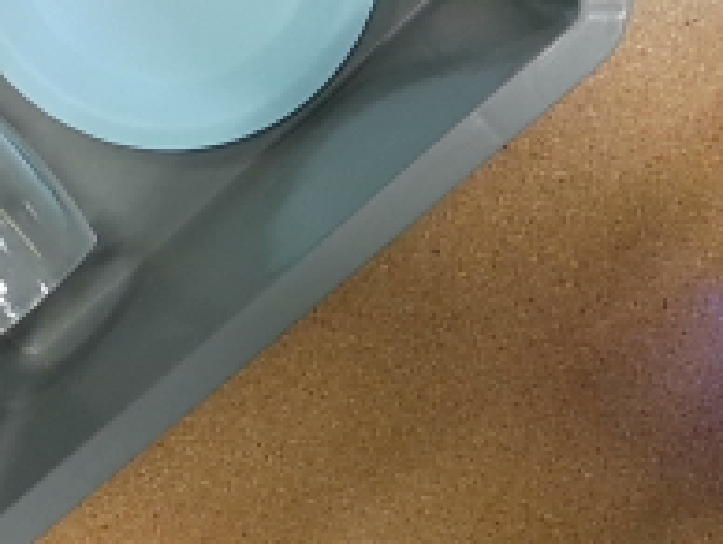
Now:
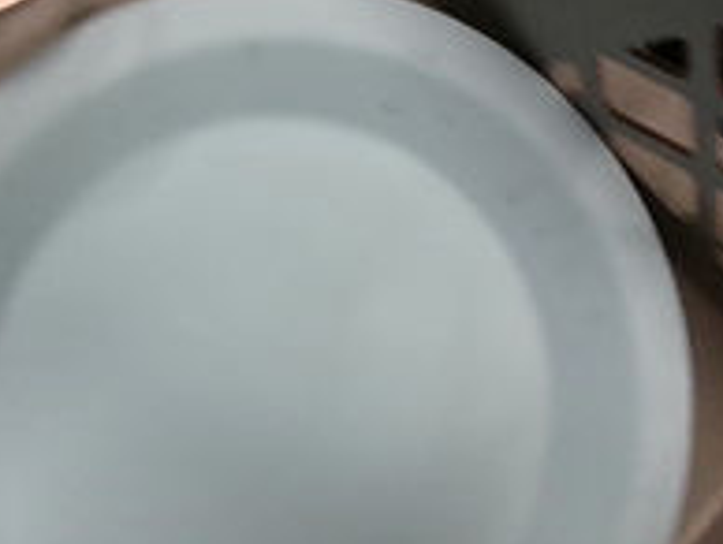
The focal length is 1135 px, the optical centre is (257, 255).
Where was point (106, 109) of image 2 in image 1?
out of view
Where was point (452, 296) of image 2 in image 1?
out of view
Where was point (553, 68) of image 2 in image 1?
out of view
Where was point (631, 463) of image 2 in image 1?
out of view
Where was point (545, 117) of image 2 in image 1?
out of view
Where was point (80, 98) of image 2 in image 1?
out of view
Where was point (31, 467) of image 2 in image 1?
out of view
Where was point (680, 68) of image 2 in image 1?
out of view
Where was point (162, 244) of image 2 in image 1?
out of view
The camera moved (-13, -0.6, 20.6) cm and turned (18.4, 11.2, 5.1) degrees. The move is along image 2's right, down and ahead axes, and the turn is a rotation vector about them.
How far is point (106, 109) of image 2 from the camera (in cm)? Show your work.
Match in image 1: out of view, so can't triangulate
Depth by eye ≈ 21.0 cm
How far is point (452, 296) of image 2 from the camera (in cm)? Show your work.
Match in image 1: out of view, so can't triangulate
Depth by eye ≈ 23.4 cm
